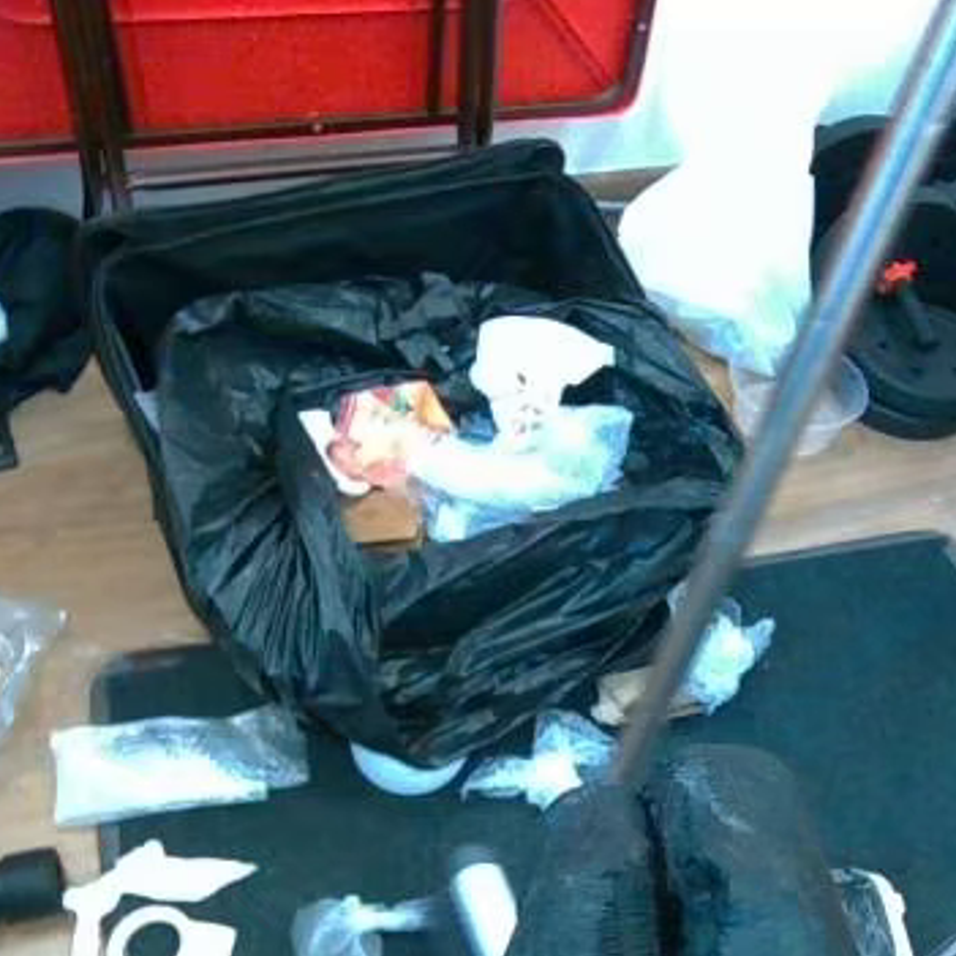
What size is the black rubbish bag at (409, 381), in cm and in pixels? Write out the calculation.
Actual span ≈ 49.9 cm
Endpoints: (335, 182), (533, 713)
Span in pixels = √((533 − 335)² + (713 − 182)²) = 567 px
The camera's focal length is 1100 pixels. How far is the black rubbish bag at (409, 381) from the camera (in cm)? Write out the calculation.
Depth = focal length × actual span / span in pixels = 1100 × 49.9 / 567 = 96.8 cm
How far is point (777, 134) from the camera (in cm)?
129.9
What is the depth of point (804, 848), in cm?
8.2
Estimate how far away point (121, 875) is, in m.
0.849
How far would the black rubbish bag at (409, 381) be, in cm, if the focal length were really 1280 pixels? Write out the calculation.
Depth = focal length × actual span / span in pixels = 1280 × 49.9 / 567 = 112.6 cm
